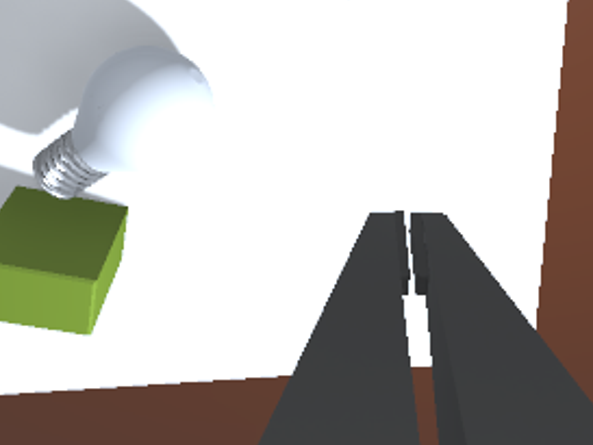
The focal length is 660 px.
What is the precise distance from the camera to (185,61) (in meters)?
0.275

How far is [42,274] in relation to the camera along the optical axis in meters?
0.313

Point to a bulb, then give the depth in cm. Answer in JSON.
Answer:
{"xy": [131, 120], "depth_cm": 26.1}

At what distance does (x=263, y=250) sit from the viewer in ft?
1.223

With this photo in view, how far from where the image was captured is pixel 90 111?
26.7cm

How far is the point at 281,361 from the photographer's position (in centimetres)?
43.1

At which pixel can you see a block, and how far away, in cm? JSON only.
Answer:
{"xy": [46, 261], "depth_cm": 31.8}

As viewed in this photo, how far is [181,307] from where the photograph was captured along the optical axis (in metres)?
0.404
